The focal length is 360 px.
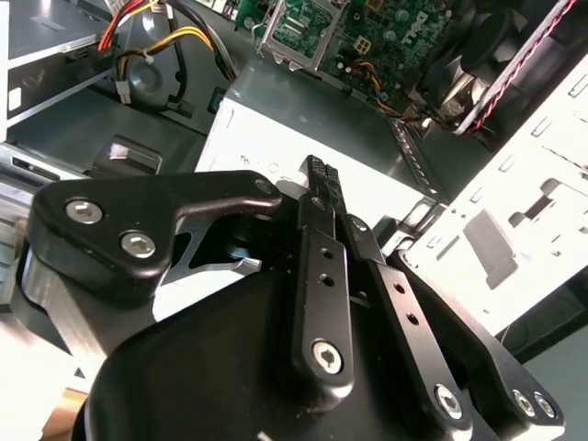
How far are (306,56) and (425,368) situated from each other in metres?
0.288

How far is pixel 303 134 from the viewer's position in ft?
0.660

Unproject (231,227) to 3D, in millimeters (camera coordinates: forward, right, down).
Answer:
(111, -19, 3)

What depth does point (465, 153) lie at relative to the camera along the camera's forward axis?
0.749 feet

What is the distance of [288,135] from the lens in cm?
20.1

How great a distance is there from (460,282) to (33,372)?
51.1 cm

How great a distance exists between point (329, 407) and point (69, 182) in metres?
0.071

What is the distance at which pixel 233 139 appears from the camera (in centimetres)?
20.3

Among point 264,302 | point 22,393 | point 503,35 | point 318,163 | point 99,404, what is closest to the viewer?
point 99,404

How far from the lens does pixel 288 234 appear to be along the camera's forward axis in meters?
0.121

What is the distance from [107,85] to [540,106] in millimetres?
334

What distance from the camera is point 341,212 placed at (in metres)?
0.135

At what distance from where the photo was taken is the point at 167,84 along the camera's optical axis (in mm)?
335

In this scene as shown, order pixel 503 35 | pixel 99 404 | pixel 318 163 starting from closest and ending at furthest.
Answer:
1. pixel 99 404
2. pixel 318 163
3. pixel 503 35

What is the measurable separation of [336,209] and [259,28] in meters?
0.222

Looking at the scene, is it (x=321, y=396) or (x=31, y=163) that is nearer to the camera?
(x=321, y=396)

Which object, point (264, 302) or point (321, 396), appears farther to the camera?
point (264, 302)

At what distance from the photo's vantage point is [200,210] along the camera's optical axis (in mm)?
95

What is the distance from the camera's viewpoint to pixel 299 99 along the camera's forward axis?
24.7 centimetres

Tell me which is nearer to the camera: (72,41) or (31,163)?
(31,163)

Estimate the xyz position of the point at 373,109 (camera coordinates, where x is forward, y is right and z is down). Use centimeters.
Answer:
(33.5, 7.4, -10.1)

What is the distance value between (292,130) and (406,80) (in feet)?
0.536

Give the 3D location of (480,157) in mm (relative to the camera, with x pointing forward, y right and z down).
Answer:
(206, 107, -35)
